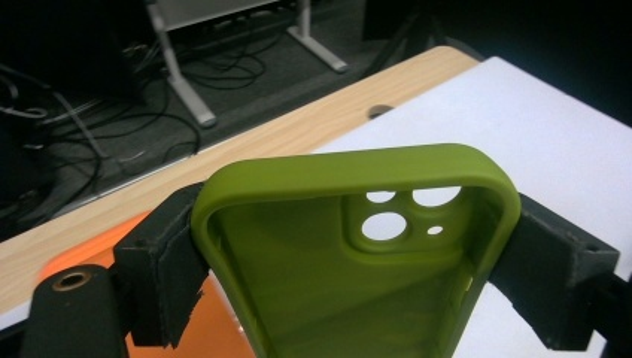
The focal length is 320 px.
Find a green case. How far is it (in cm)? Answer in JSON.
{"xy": [339, 294], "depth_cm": 9.9}
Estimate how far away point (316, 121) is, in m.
0.469
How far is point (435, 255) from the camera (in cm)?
9.2
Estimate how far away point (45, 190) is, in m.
1.142
